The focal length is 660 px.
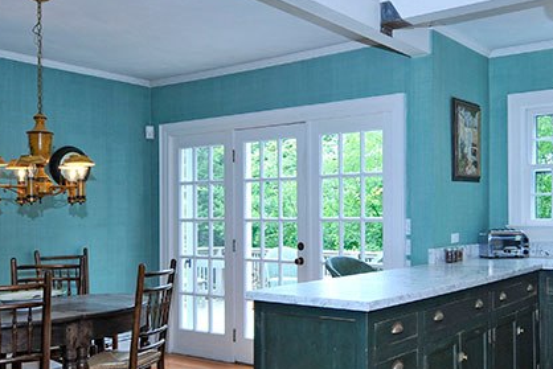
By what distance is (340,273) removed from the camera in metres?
3.87

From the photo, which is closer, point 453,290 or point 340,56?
point 453,290

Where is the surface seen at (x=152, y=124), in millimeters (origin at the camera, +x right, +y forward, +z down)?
(-1157, 6521, -563)

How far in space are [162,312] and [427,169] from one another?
1.97 meters

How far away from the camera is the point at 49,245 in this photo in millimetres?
5677

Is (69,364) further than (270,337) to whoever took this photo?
Yes

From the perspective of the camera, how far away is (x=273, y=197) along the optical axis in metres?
5.51

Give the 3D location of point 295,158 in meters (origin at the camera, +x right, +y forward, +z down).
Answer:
(0.17, 5.34, -0.21)

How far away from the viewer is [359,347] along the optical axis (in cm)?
250

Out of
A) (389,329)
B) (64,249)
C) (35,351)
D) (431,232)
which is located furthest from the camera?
(64,249)

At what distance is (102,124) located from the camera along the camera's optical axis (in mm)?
6139

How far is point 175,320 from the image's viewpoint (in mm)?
6247

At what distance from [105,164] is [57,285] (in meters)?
1.41

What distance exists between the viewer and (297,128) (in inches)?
210

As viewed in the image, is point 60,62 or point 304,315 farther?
point 60,62

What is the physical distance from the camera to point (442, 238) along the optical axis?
4.46 m

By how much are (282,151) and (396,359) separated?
9.86ft

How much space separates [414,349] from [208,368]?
3.10 m

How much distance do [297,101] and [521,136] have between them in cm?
181

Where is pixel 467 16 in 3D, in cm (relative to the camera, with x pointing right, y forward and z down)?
(117, 392, -102)

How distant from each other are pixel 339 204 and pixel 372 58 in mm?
1124

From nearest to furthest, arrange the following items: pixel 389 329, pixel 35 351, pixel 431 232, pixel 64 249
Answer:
pixel 389 329 → pixel 35 351 → pixel 431 232 → pixel 64 249

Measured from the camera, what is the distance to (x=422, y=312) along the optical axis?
2.81 metres
